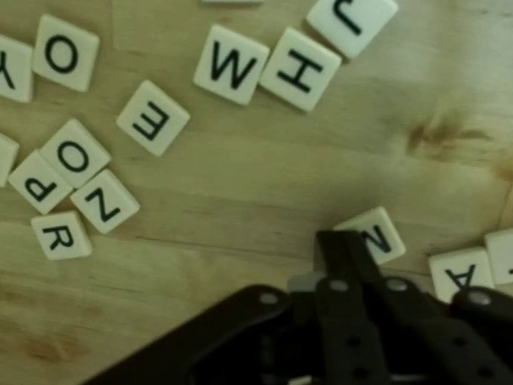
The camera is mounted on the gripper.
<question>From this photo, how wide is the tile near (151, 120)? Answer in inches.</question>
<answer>0.7 inches</answer>
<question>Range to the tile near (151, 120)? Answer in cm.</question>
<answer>16.3 centimetres</answer>
